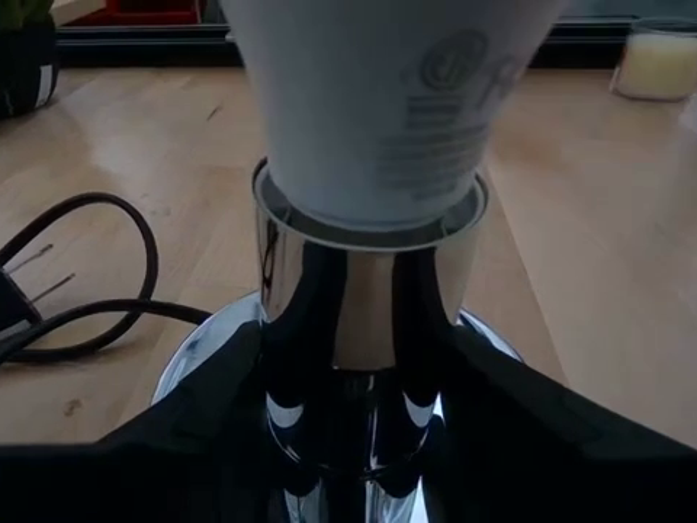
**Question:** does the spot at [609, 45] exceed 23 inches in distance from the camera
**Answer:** No.

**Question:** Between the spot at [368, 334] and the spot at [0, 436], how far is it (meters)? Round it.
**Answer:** 0.12 meters.

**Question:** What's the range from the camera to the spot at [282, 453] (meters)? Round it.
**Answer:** 0.10 meters.

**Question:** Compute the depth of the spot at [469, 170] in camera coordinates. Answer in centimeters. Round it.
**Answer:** 7 centimeters.

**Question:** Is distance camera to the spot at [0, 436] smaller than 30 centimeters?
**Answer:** Yes.

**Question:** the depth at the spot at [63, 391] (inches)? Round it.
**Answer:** 5 inches.

